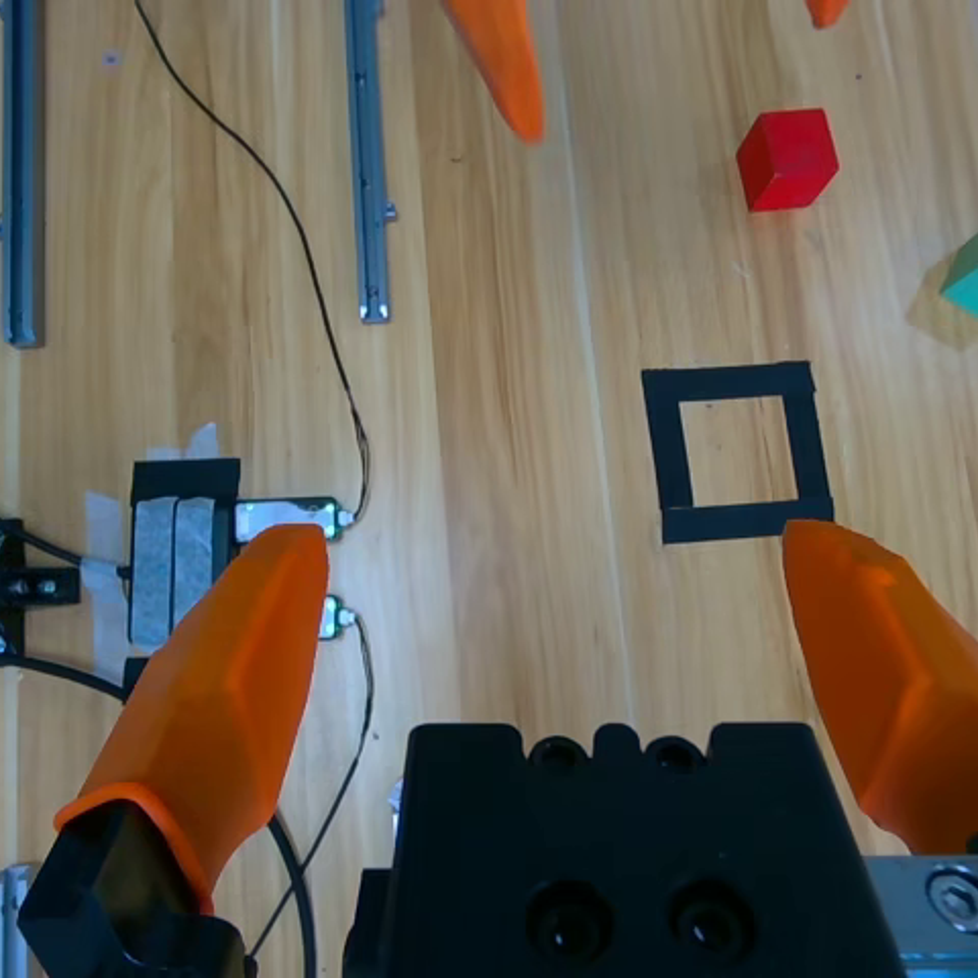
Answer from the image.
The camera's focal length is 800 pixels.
The real-world width of the red cube is close to 6 centimeters.
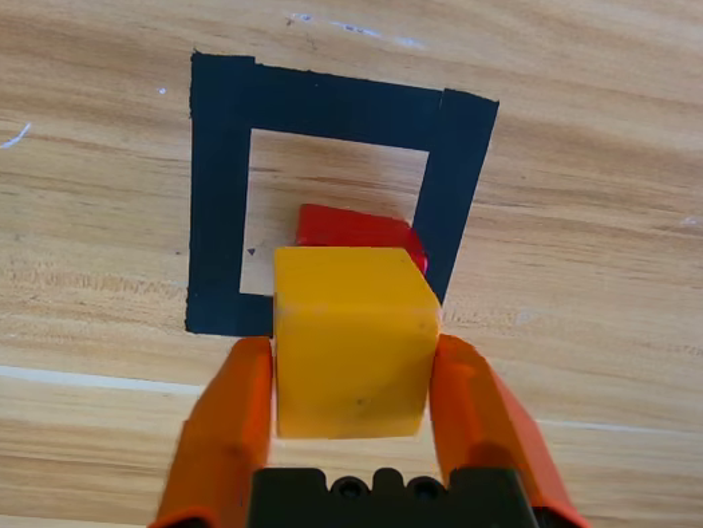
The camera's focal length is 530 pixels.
The real-world width of the yellow cube at x=348, y=342 is close to 4 centimeters.
